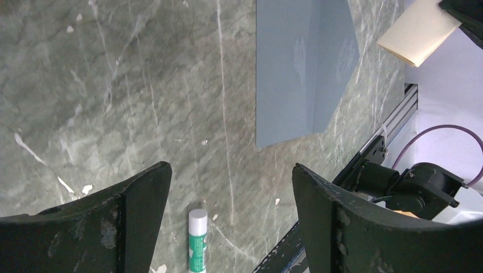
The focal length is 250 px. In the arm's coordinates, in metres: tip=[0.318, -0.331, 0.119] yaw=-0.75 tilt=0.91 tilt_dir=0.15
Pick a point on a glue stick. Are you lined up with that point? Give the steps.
Glue stick: at (198, 214)
Where the gripper would land if lowered vertically: (164, 136)
Offset right in the picture ~ 0.029 m
Offset up in the picture ~ -0.087 m
Picture right, in the arm's axes = (cos(yaw), sin(yaw)) = (cos(-0.75), sin(-0.75)) = (0.732, -0.682)
Picture up, in the arm's axes = (-sin(yaw), cos(yaw)) = (0.682, 0.732)
Move = offset right * picture right + offset up * picture up = 0.029 * (0.732, -0.682) + (-0.087) * (0.682, 0.732) = (-0.038, -0.083) m
New position = tip + move = (0.318, -0.331) + (-0.038, -0.083) = (0.280, -0.414) m
Distance to move = sqrt((-0.038)**2 + (-0.083)**2) = 0.091 m
Lined up (within 0.02 m)? 0.091 >= 0.02, so no
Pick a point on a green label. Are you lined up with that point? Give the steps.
Green label: at (196, 240)
Where the gripper would land if lowered vertically: (164, 136)
Offset right in the picture ~ 0.024 m
Offset up in the picture ~ -0.113 m
Picture right, in the arm's axes = (cos(yaw), sin(yaw)) = (cos(-0.75), sin(-0.75)) = (0.732, -0.682)
Picture up, in the arm's axes = (-sin(yaw), cos(yaw)) = (0.682, 0.732)
Move = offset right * picture right + offset up * picture up = 0.024 * (0.732, -0.682) + (-0.113) * (0.682, 0.732) = (-0.059, -0.099) m
New position = tip + move = (0.318, -0.331) + (-0.059, -0.099) = (0.259, -0.430) m
Distance to move = sqrt((-0.059)**2 + (-0.099)**2) = 0.115 m
Lined up (within 0.02 m)? 0.115 >= 0.02, so no
